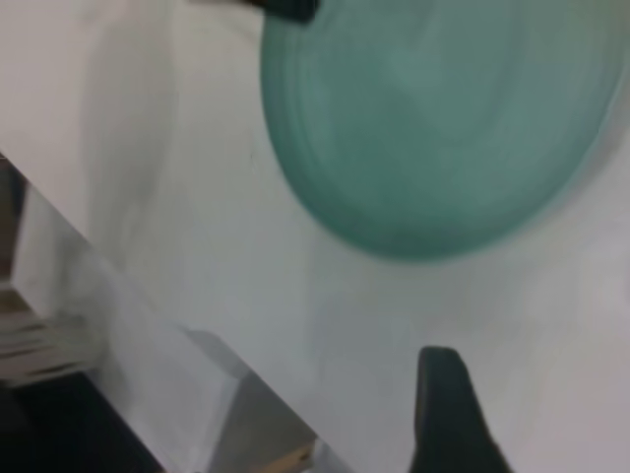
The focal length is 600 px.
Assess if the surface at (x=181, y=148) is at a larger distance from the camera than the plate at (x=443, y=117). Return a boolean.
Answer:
True
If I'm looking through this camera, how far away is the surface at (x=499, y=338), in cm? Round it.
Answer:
~31 centimeters
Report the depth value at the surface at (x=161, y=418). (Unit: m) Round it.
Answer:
~1.09 meters
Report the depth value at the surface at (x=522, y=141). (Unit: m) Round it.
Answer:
~0.29 meters
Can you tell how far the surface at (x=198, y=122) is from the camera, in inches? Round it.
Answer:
~17 inches
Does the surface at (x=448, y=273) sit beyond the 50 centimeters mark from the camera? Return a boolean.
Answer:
False
